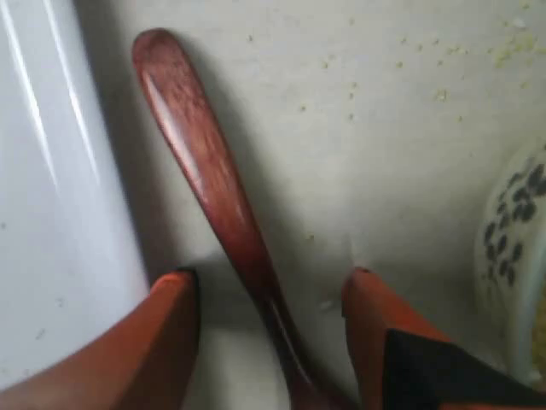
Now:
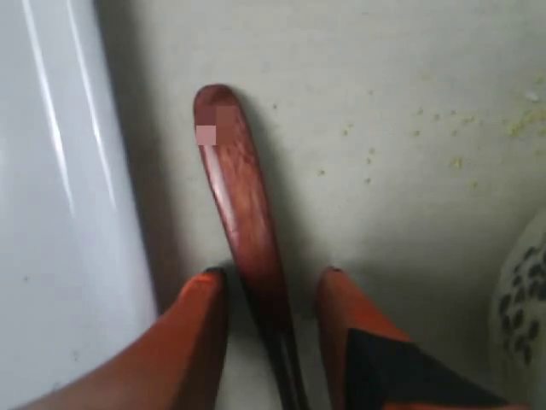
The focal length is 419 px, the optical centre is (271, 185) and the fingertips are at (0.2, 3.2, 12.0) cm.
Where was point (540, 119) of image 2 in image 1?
[527, 47]
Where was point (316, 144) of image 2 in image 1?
[295, 79]
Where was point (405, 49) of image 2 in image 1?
out of view
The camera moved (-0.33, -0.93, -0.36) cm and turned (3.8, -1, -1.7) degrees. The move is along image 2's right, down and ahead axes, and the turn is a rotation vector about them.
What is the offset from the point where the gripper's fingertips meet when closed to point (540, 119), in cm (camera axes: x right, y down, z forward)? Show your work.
Same point in image 1: (527, 47)
Lens distortion: small
Corrected for the turn = (527, 47) rotated by (-3.8, 1, 1.7) degrees = (536, 84)
Shift in y = 84 − 119 = -35 px
Pixels from centre = 84 − 185 = -101 px
Depth = (focal length × move down − pixels from centre × move ahead) ÷ shift = (419 × (-0.93) − (-101) × (-0.36)) ÷ (-35) = (-389.67 − 36.36) ÷ (-35) = -426.03 ÷ (-35) = 12.2 cm
Right of the camera = (x − centre x) × depth ÷ focal length = (540 − 271) × 12.2 ÷ 419 = 7.8 cm
Down from the camera = (y − centre y) × depth ÷ focal length = (119 − 185) × 12.2 ÷ 419 = -1.9 cm
From the fingertips = (right, down, depth) − fingertips = (7.8, -1.9, 12.2) − (0.2, 3.2, 12.0) = (7.6, -5.1, 0.2) cm
Between the fingers? no
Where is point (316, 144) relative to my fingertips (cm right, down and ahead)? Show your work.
Same point in image 1: (295, 79)
Lens distortion: small
Corrected for the turn = (295, 79) rotated by (-3.8, 1, 1.7) degrees = (305, 109)
Shift in y = 109 − 144 = -35 px
Pixels from centre = 109 − 185 = -76 px
Depth = (focal length × move down − pixels from centre × move ahead) ÷ shift = (419 × (-0.93) − (-76) × (-0.36)) ÷ (-35) = (-389.67 − 27.36) ÷ (-35) = -417.03 ÷ (-35) = 11.9 cm
Right of the camera = (x − centre x) × depth ÷ focal length = (316 − 271) × 11.9 ÷ 419 = 1.3 cm
Down from the camera = (y − centre y) × depth ÷ focal length = (144 − 185) × 11.9 ÷ 419 = -1.2 cm
From the fingertips = (right, down, depth) − fingertips = (1.3, -1.2, 11.9) − (0.2, 3.2, 12.0) = (1.1, -4.4, -0.1) cm
Between the fingers? no
